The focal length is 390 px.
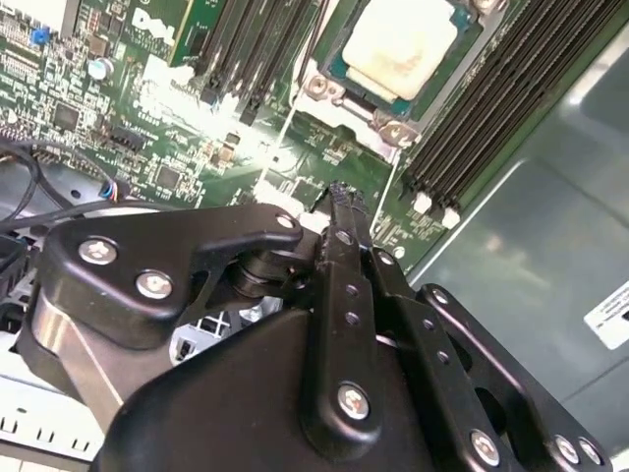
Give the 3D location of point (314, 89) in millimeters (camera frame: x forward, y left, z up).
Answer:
(191, -1, 71)

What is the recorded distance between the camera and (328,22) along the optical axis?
0.180m

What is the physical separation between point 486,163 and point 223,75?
14.8 centimetres

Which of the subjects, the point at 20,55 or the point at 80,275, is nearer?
the point at 80,275

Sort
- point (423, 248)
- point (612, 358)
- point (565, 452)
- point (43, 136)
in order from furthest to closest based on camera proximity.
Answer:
point (423, 248), point (43, 136), point (612, 358), point (565, 452)

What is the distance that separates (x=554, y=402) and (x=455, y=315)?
31mm

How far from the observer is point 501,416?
9.5cm

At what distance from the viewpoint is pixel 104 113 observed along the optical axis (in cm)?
20.2

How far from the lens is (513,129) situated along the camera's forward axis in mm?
208

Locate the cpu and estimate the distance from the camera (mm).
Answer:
(397, 46), 180 mm

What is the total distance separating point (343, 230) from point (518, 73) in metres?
0.136

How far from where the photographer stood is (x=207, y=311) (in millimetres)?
100

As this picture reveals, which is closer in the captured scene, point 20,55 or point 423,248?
point 20,55

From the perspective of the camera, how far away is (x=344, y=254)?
115 millimetres

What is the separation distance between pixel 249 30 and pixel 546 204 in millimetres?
163

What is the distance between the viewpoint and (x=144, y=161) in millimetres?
217

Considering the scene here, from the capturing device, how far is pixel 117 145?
21.1cm

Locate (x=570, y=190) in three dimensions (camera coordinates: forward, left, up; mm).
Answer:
(175, -117, 20)
